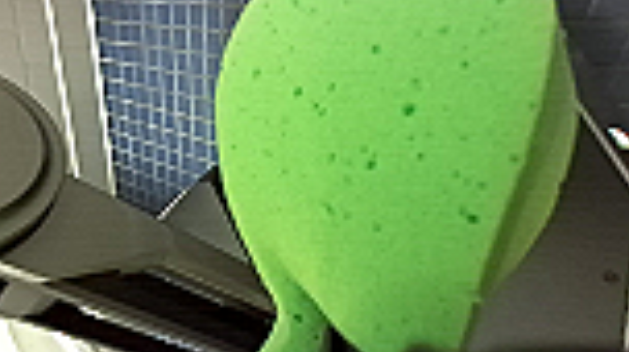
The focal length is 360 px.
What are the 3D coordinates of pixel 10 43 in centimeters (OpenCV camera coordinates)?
(-76.4, -33.3, 88.0)

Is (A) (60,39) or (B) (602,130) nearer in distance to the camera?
(B) (602,130)

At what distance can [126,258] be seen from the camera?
0.872ft

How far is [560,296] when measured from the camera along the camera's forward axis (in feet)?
1.01

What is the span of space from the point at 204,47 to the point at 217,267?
672mm

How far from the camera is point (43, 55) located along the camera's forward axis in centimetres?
94.7

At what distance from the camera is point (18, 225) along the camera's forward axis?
8.35 inches

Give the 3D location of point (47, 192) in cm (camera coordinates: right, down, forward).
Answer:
(-17.2, 1.1, 22.6)

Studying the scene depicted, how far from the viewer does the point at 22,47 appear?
905 millimetres

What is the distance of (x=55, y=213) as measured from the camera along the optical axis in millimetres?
244

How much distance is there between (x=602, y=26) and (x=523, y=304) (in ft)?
1.33

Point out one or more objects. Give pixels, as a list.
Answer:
- bright green sponge (403,155)

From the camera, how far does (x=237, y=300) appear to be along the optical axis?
12.58 inches

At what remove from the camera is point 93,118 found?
1101 mm

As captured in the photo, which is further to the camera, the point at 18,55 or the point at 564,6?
the point at 18,55

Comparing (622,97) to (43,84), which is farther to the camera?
(43,84)

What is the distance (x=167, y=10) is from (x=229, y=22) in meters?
0.20

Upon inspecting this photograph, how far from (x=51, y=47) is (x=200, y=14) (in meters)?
0.48
